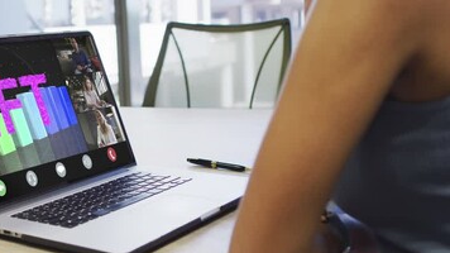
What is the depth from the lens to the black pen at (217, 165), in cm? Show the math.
Edges: (186, 160), (249, 169)
True span across the view ≈ 11.0 cm
Span in pixels = √((249 − 186)² + (169 − 160)²) = 64 px
Focal length ≈ 710 px
Distance from the camera = focal length × true span ÷ span in pixels = 710 × 11.0 ÷ 64 = 122.0 cm
